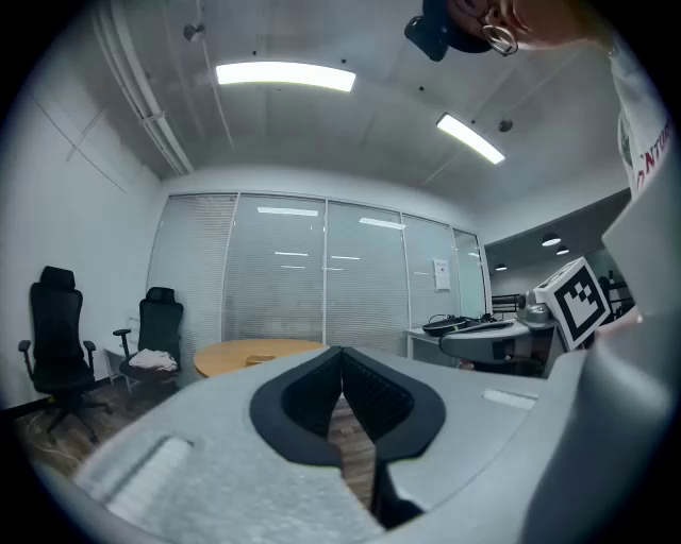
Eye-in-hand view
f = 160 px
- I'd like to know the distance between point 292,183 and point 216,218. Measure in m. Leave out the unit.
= 1.05
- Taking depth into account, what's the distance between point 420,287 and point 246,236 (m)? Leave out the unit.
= 2.32
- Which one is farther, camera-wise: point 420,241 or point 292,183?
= point 420,241
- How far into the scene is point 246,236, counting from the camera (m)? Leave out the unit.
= 1.66
